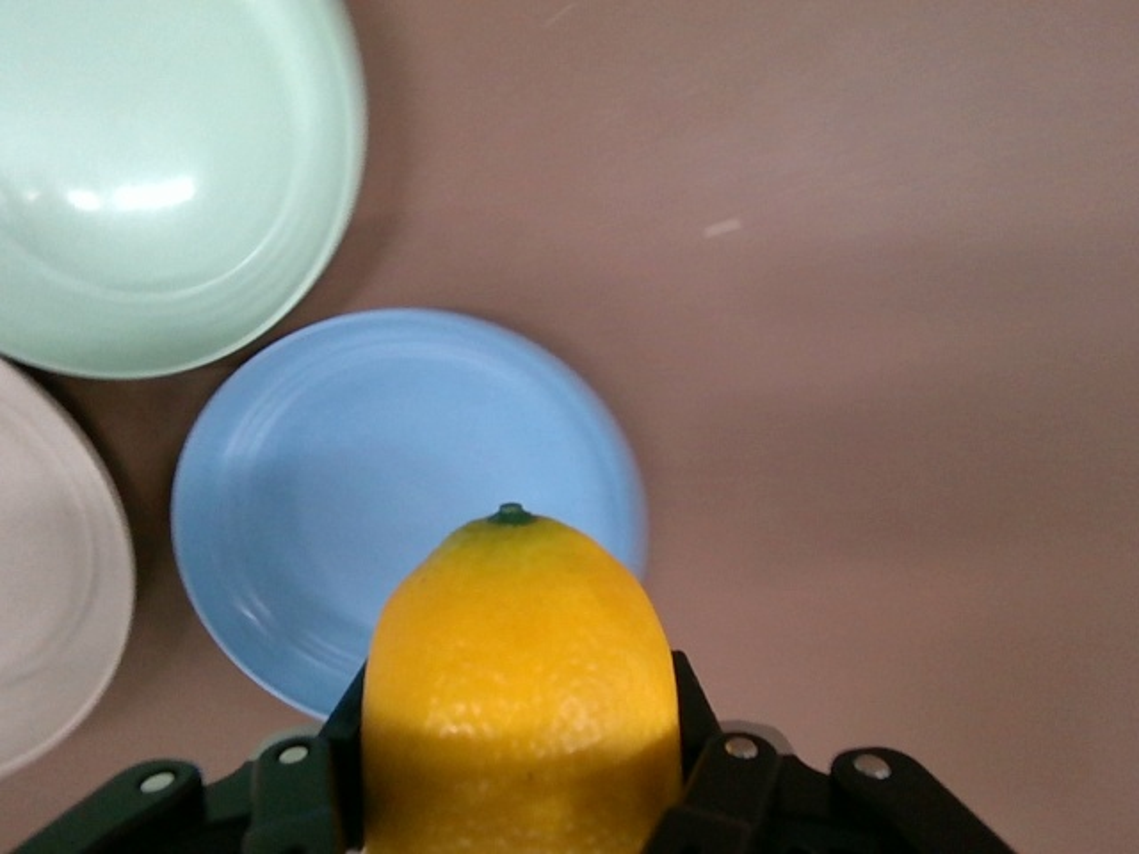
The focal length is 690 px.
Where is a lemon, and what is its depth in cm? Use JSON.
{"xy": [520, 728], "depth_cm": 10.7}
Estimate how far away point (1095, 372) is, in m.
0.324
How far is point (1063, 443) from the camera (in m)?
0.332
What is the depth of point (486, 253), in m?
0.292
